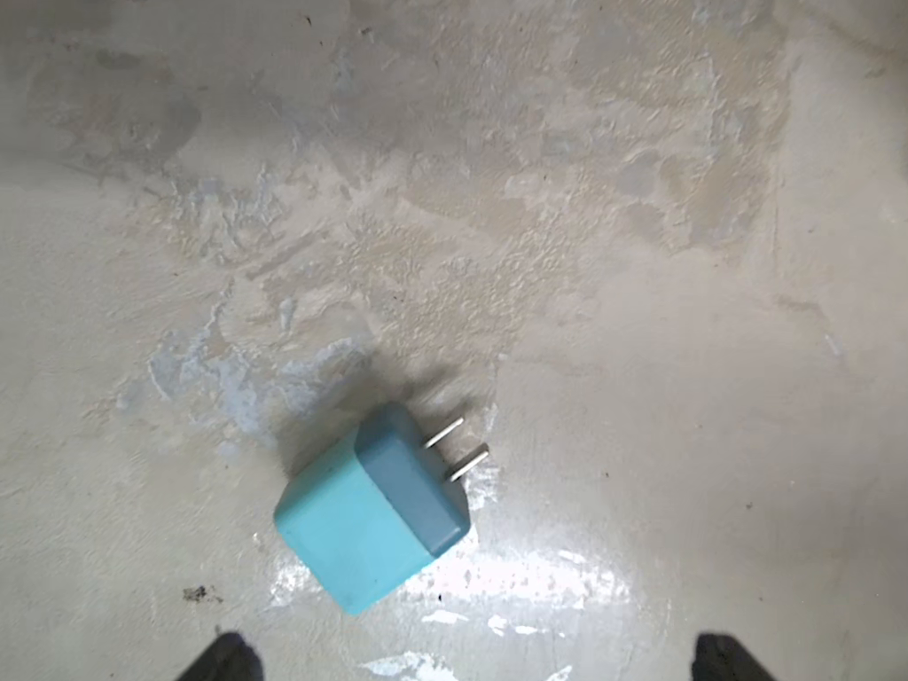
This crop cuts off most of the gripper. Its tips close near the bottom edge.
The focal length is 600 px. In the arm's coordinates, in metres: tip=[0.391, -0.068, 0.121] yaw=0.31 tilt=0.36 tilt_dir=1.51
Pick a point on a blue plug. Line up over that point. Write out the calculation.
Blue plug: at (370, 513)
Where the gripper would land: (445, 475)
Offset right in the picture ~ -0.021 m
Offset up in the picture ~ -0.008 m
Picture right, in the arm's axes = (cos(yaw), sin(yaw)) = (cos(0.31), sin(0.31)) = (0.952, 0.305)
Picture up, in the arm's axes = (-sin(yaw), cos(yaw)) = (-0.305, 0.952)
Move = offset right * picture right + offset up * picture up = -0.021 * (0.952, 0.305) + (-0.008) * (-0.305, 0.952) = (-0.018, -0.014) m
New position = tip + move = (0.391, -0.068) + (-0.018, -0.014) = (0.373, -0.082) m
Length of the move = sqrt((-0.018)**2 + (-0.014)**2) = 0.023 m
Lined up before moving (within 0.02 m)? 0.023 >= 0.02, so no
